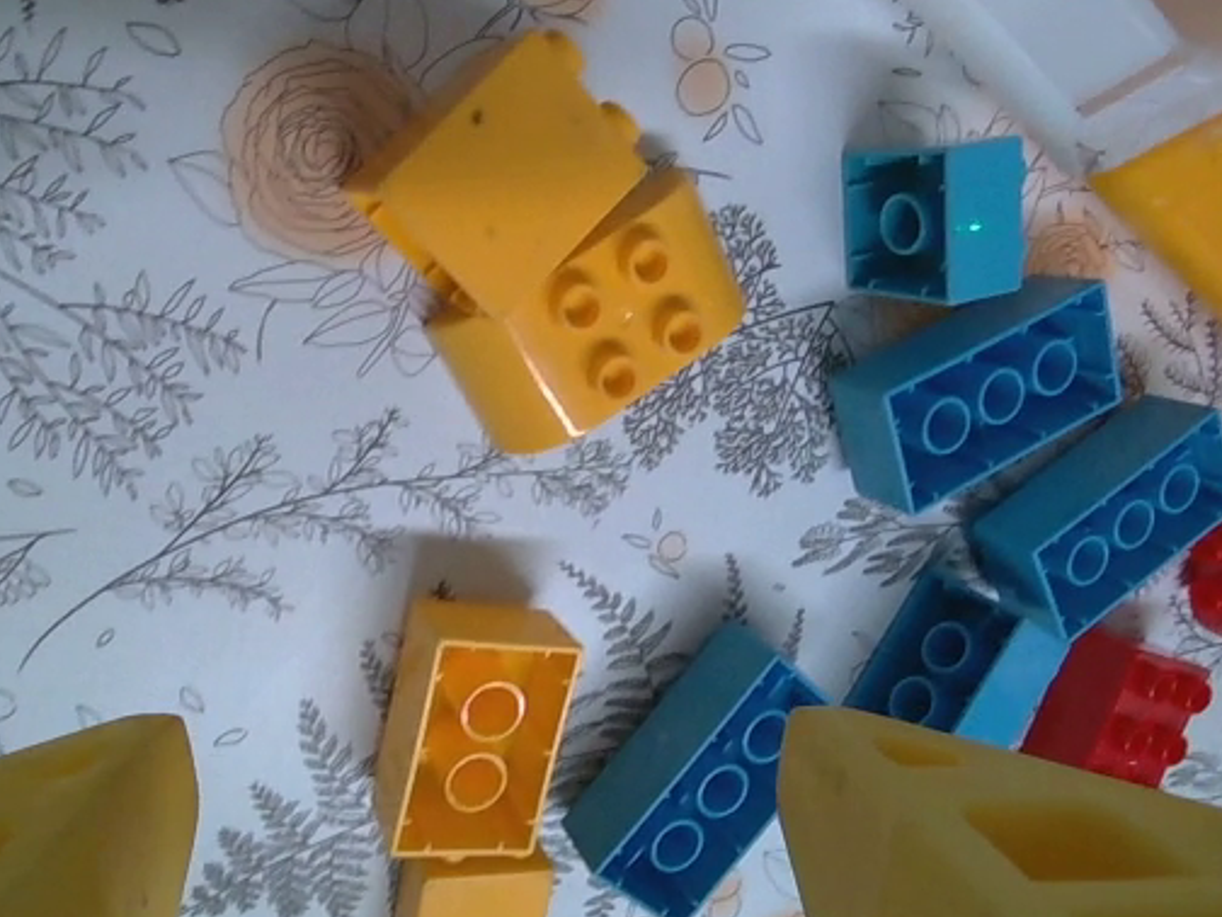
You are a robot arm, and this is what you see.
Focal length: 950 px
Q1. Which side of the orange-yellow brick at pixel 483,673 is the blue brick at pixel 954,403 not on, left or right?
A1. left

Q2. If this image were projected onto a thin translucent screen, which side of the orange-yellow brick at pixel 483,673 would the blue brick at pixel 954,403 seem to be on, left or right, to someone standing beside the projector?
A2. right

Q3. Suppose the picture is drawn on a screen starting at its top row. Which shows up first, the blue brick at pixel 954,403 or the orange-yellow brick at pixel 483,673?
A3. the blue brick

